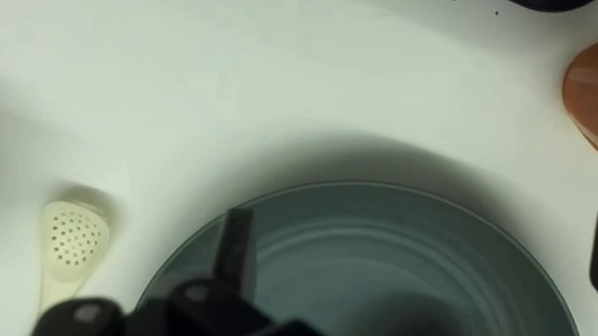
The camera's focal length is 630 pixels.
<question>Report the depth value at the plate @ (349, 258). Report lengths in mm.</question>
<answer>350 mm</answer>
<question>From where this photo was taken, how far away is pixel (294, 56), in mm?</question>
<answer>331 mm</answer>
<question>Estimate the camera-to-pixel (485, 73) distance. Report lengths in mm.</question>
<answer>330 mm</answer>
